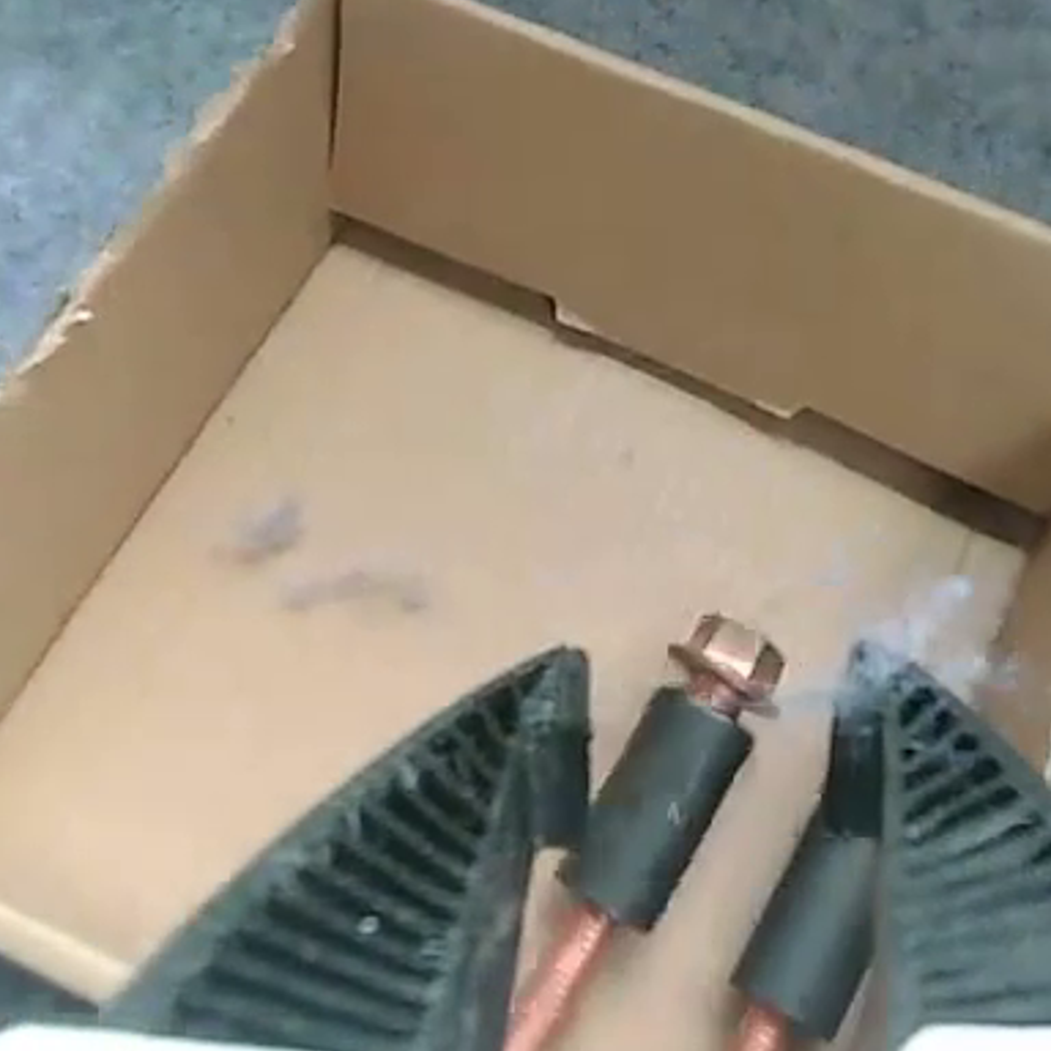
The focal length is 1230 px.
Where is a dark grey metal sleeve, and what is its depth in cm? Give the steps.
Position in the image: (658, 800)
Edge pixels: (599, 909), (708, 710)
Size in pixels = sqrt((708 - 599)^2 + (909 - 710)^2) = 227 px
Actual size ≈ 3.3 cm
Depth = focal length * actual size / size in pixels = 1230 * 3.3 / 227 = 17.9 cm
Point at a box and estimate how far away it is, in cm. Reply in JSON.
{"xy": [488, 346], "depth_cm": 23.7}
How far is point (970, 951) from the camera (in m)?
0.08
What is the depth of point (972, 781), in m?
0.11
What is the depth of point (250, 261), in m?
0.22
